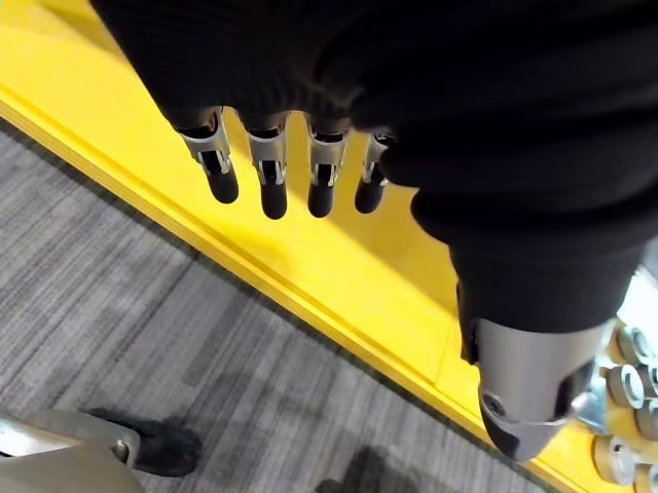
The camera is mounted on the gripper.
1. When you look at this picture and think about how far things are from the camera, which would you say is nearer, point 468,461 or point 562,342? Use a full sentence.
In the comparison between point 468,461 and point 562,342, the closer to the camera is point 562,342.
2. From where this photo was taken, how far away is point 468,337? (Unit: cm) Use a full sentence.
The image puts point 468,337 at a depth of 10.0 cm.
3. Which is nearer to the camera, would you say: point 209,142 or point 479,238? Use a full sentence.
Of point 479,238 and point 209,142, the one nearer the lens is point 479,238.
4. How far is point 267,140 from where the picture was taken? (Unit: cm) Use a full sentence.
In camera coordinates, point 267,140 has a depth of 13.8 cm.
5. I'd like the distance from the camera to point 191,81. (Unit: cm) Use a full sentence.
In this image, the depth of point 191,81 is roughly 7.8 cm.
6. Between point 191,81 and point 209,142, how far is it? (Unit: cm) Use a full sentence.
The distance from point 209,142 to point 191,81 is 5.0 cm.
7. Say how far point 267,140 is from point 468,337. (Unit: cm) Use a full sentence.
The vector from point 267,140 to point 468,337 has a length of 11.4 cm.
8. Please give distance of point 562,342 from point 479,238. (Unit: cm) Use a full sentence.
Going straight from point 562,342 to point 479,238 covers 3.8 cm.
